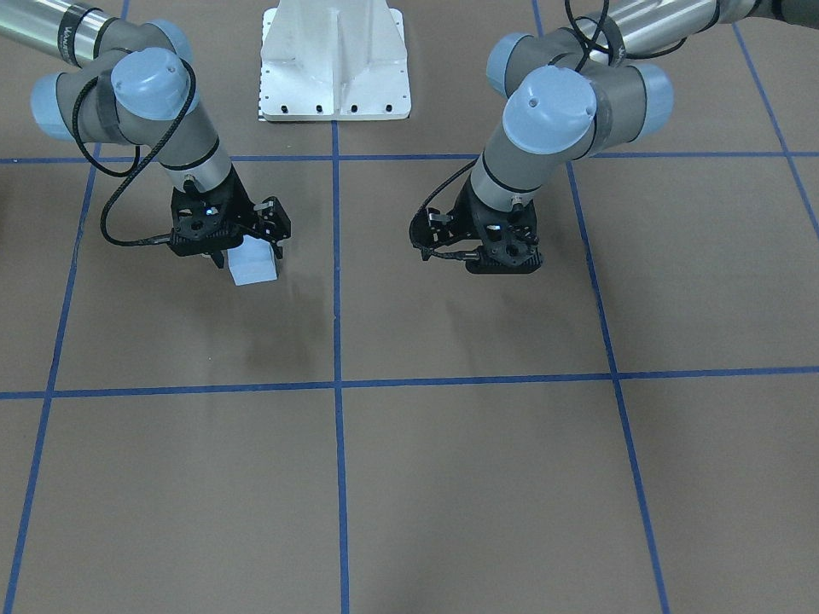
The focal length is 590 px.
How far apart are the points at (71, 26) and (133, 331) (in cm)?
39.9
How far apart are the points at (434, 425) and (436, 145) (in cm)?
49.2
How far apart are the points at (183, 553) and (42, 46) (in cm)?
65.9
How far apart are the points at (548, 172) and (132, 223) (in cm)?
64.7
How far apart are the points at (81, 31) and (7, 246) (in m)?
0.366
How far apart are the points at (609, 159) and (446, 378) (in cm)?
50.3
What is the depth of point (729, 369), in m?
0.878
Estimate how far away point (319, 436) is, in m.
0.805
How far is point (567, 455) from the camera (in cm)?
80.7
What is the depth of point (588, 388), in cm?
84.9
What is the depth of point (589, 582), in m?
0.741
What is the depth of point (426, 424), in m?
0.817
